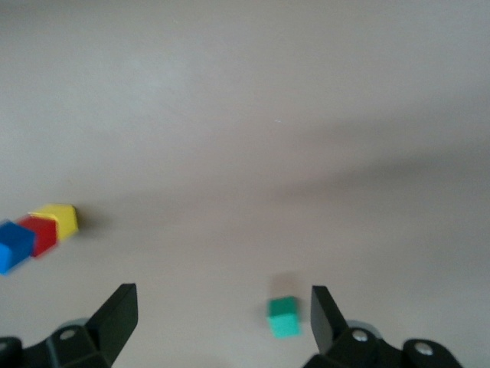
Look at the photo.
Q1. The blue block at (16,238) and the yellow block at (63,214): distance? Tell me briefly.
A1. approx 3.7 in

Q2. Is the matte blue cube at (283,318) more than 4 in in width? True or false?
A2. False.

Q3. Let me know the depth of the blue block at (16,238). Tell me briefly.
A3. Looks like 16.9 in.

